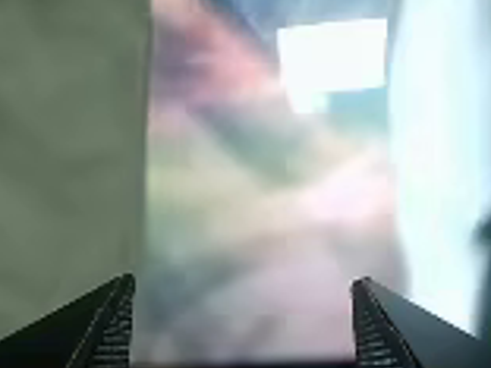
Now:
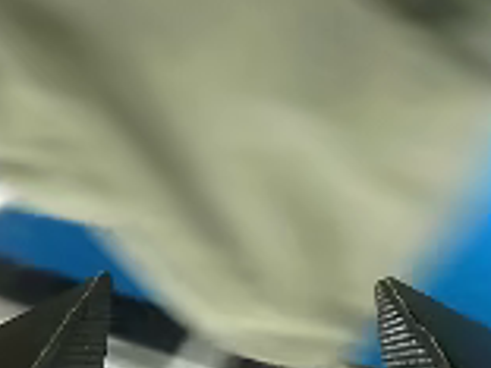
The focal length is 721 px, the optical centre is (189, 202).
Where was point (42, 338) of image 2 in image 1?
on the gripper
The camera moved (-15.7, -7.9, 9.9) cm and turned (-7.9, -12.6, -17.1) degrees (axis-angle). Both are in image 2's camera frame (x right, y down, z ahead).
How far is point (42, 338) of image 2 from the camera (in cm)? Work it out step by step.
In image 1: it moves with the camera, so can't triangulate
Estimated depth ≈ 14.1 cm
